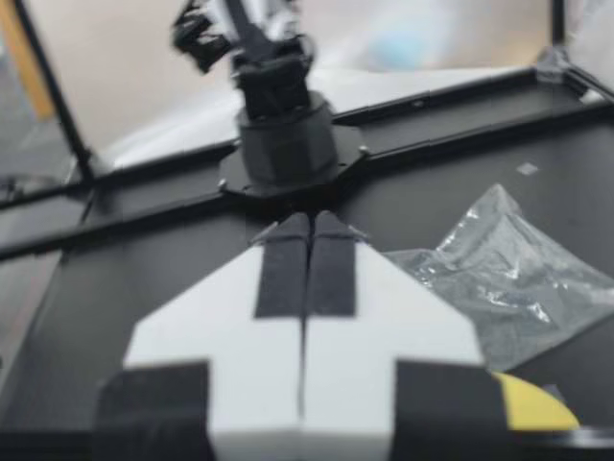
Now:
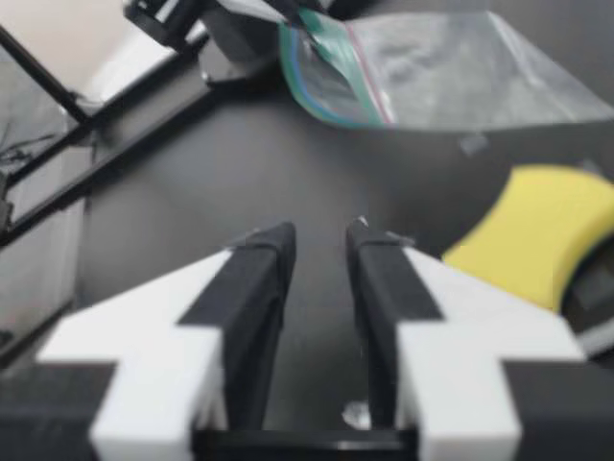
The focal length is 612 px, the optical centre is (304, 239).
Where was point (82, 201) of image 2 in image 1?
[59, 255]
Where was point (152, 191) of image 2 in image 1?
[134, 269]
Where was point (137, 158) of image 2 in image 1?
[129, 233]
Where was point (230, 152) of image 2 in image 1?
[223, 259]
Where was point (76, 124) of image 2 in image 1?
[79, 178]
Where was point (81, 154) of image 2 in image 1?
[72, 208]
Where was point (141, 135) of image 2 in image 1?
[141, 213]
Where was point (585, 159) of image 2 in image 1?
[553, 384]
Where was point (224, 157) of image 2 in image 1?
[216, 263]
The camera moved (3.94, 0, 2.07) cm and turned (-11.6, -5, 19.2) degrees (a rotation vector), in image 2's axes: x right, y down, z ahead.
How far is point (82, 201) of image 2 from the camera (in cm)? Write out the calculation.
In image 1: (59, 255)
Lens distortion: small
Without the rotation = (59, 255) rotated by (11.6, 5, -19.2) degrees = (116, 203)
Shift in x = 116 - 82 = 34 px
Pixels from centre = 116 - 304 = -188 px
Depth = (focal length * move right - pixels from centre * move ahead) / shift = (612 * 3.94 - (-188) * 2.07) / 34 = (2411.28 - (-389.16)) / 34 = 2800.44 / 34 = 82.4 cm
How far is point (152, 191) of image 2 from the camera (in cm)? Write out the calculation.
In image 1: (134, 269)
Lens distortion: small
Without the rotation = (134, 269) rotated by (11.6, 5, -19.2) degrees = (188, 192)
Shift in x = 188 - 152 = 36 px
Pixels from centre = 188 - 304 = -116 px
Depth = (focal length * move right - pixels from centre * move ahead) / shift = (612 * 3.94 - (-116) * 2.07) / 36 = (2411.28 - (-240.12)) / 36 = 2651.4 / 36 = 73.7 cm
